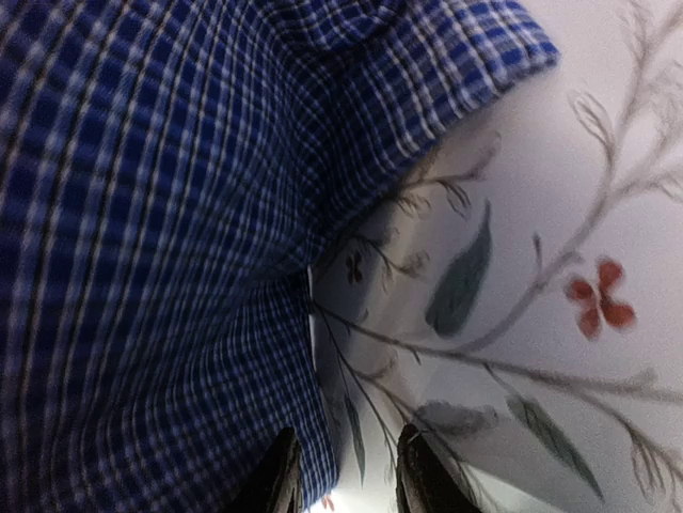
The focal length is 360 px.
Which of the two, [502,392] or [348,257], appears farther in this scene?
[348,257]

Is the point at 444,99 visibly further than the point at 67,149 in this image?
Yes

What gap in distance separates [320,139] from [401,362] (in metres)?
0.069

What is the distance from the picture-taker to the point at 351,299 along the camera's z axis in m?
0.126

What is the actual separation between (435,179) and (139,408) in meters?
0.090

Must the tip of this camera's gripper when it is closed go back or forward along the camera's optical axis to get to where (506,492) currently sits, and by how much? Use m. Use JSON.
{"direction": "back", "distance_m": 0.031}

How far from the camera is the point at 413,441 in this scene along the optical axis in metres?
0.081

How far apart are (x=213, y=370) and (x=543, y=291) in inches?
3.09

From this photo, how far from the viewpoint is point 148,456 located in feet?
0.200

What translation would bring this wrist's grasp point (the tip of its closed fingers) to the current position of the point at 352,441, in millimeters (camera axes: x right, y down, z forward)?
(2, 15, 26)

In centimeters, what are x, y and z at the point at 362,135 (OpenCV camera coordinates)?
(0.5, -3.4, 9.9)

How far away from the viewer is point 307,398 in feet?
0.383

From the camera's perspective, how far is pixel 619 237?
50 millimetres

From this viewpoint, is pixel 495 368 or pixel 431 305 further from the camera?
pixel 431 305

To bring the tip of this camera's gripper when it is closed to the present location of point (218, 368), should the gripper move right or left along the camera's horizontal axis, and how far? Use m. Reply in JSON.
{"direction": "left", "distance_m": 0.034}

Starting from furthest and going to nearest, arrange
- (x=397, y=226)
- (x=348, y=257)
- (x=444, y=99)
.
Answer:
(x=348, y=257) > (x=397, y=226) > (x=444, y=99)

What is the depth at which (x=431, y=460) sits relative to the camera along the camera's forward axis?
2.83 inches

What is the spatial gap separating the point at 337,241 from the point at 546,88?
9.0cm

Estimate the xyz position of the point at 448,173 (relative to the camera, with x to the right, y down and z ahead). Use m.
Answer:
(0.027, -0.021, 0.089)

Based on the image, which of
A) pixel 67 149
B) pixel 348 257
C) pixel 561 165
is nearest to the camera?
pixel 67 149

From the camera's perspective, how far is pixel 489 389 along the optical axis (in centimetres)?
7.2

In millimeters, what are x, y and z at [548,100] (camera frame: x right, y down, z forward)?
(42, -32, 62)

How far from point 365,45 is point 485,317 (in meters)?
0.076

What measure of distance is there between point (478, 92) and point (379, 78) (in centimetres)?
2.8

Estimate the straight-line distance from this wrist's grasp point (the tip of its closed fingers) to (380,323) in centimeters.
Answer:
3.7

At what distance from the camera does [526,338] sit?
66mm

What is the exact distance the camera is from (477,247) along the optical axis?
7.9 cm
